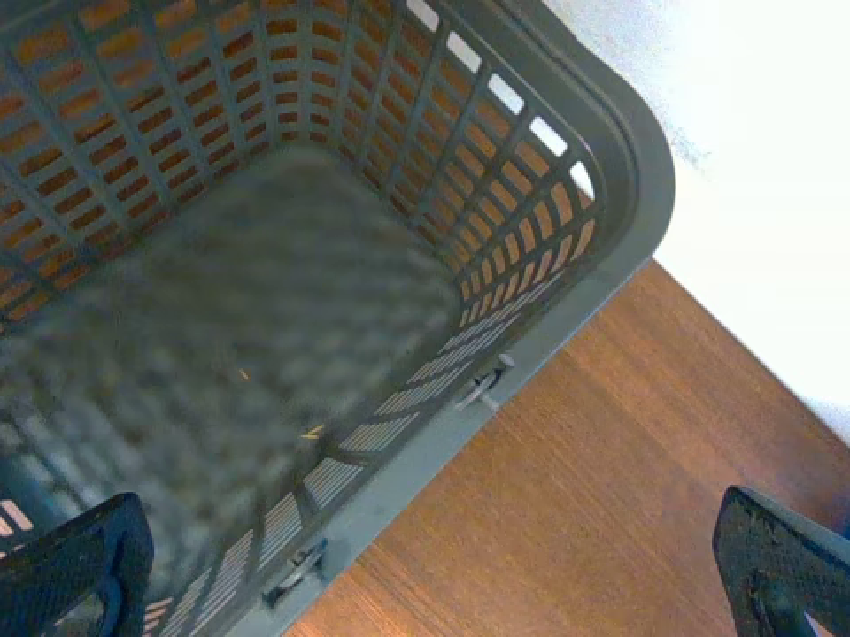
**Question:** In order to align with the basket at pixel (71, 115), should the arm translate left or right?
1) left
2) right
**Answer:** 1

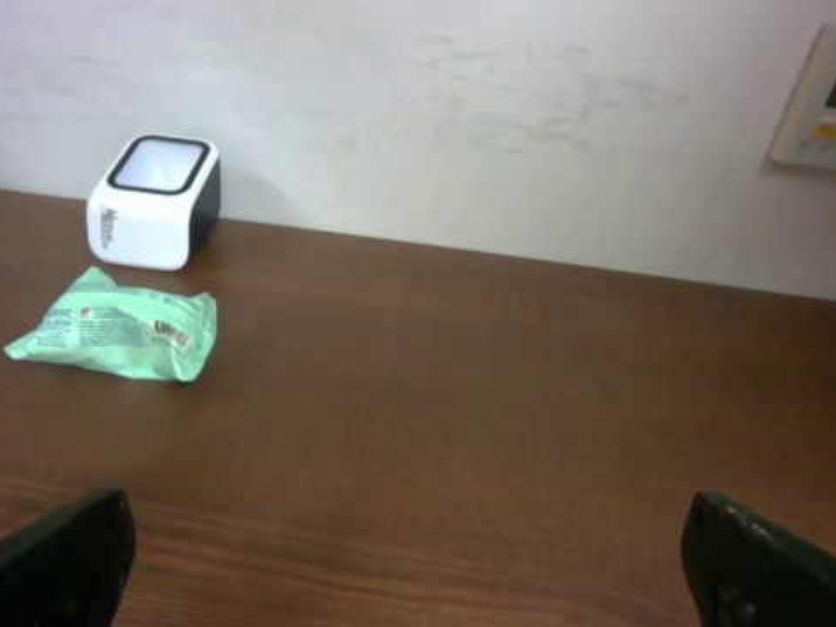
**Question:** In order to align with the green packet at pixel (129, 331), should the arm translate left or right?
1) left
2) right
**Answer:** 1

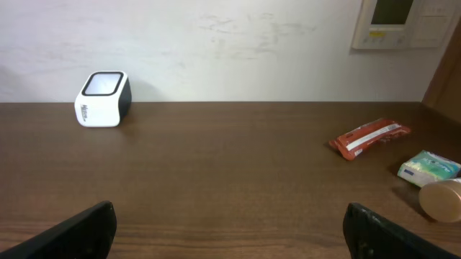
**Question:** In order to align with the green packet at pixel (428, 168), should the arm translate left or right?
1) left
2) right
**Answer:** 2

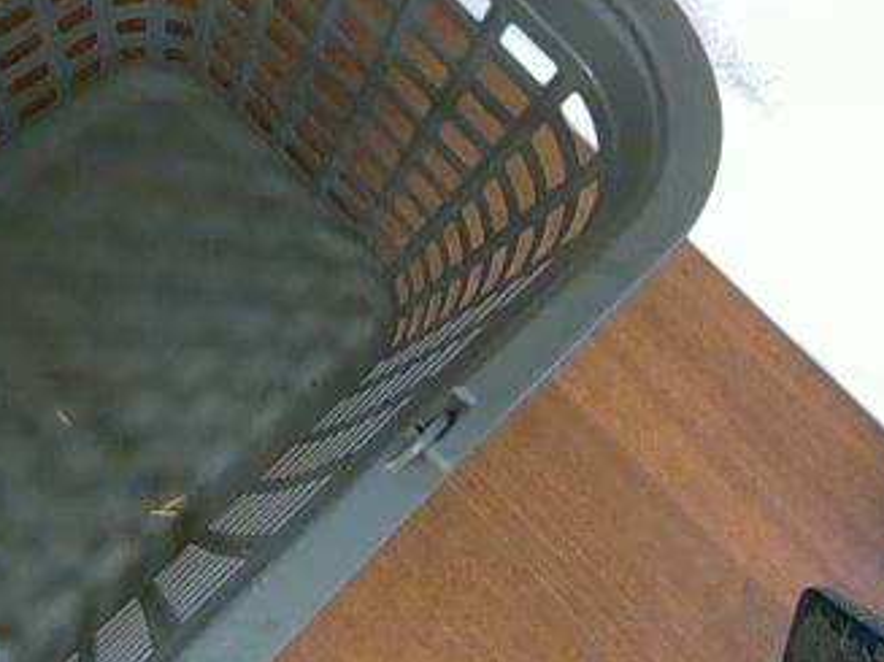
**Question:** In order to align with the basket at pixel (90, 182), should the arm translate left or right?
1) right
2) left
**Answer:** 2

